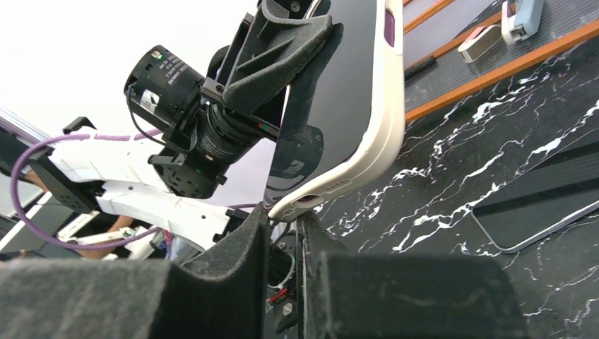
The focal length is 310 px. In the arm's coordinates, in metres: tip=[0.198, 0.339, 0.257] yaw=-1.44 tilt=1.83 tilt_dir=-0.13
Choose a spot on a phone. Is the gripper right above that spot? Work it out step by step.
Phone: at (549, 197)
Going straight down, the gripper lands: below the picture
Offset right in the picture ≈ 0.130 m
Offset up in the picture ≈ 0.120 m
Picture right, in the arm's axes = (cos(yaw), sin(yaw)) = (cos(-1.44), sin(-1.44)) = (0.130, -0.991)
Picture up, in the arm's axes = (-sin(yaw), cos(yaw)) = (0.991, 0.130)
Move = offset right × picture right + offset up × picture up = 0.130 × (0.130, -0.991) + 0.120 × (0.991, 0.130) = (0.136, -0.113) m
Goal = tip + move = (0.198, 0.339) + (0.136, -0.113) = (0.334, 0.226) m
Distance to move = √(0.136² + (-0.113)²) = 0.177 m
Lined up (within 0.02 m)? 0.177 ≥ 0.02, so no
